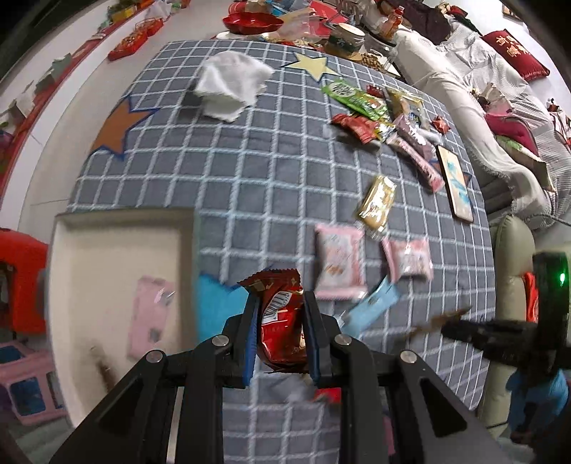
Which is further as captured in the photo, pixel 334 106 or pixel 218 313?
pixel 334 106

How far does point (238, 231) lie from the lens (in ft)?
0.758

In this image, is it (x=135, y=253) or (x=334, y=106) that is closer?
(x=135, y=253)

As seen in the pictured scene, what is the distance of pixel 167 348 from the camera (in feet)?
0.612

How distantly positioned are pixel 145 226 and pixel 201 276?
0.086 m

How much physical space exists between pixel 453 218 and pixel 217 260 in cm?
38.0

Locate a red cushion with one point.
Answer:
[518,54]

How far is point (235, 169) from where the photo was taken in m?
0.248

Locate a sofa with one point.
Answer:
(464, 82)

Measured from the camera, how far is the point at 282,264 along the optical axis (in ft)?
0.755

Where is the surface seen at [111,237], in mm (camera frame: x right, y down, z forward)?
(-198, -5, 201)

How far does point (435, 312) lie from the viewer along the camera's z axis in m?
0.249

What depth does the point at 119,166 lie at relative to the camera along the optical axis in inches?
8.83

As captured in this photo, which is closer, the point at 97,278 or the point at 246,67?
the point at 97,278

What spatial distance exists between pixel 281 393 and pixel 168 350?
0.126m

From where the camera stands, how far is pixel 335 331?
8.2 cm

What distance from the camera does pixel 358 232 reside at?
24.1cm

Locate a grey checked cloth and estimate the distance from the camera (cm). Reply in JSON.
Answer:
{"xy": [250, 171], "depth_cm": 25.0}

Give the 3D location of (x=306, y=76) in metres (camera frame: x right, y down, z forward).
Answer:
(0.046, -0.302, 0.317)

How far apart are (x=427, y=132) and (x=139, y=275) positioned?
511 millimetres
